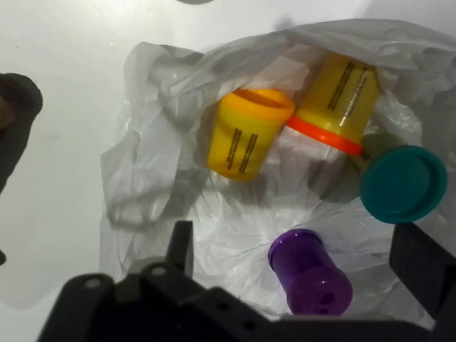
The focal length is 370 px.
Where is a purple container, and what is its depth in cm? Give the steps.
Pixel: (311, 274)
Edge pixels: (283, 289), (334, 263)
Size in pixels = √((334 − 283)² + (289 − 263)²) = 57 px
True size ≈ 4.1 cm
Depth = focal length × true size / size in pixels = 370 × 4.1 / 57 = 26.6 cm
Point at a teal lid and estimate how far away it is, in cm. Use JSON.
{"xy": [404, 184], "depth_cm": 23.1}
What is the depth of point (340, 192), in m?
0.28
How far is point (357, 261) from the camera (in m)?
0.31
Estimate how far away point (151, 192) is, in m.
0.20
